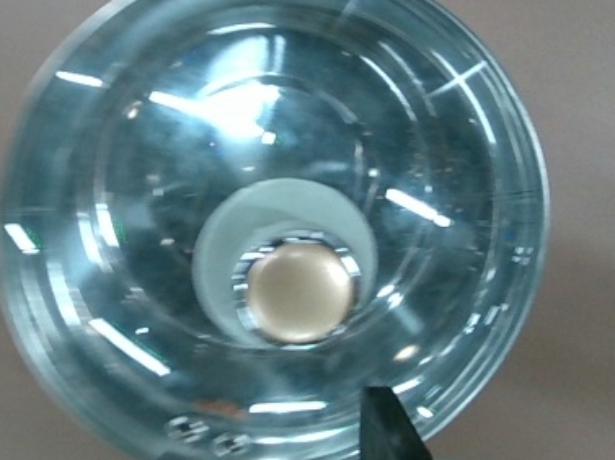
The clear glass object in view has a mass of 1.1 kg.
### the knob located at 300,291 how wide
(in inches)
approx. 1.4 inches

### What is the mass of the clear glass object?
The clear glass object has a mass of 1.1 kg.

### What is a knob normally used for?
Gripping, turning or pulling something

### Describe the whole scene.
A large, round, clear glass object with a bluish-green tint fills most of the view, covered in bright reflections. Near its middle is a shiny cream-coloured round piece with a silvery edge, set against a pale disc. The background is a plain brownish surface, and a dark piece pokes in at the bottom edge.

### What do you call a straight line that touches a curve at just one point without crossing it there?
It is called a tangent.

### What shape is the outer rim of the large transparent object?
Round, like a circle

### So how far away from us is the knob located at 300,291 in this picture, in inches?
approx. 8.4 inches

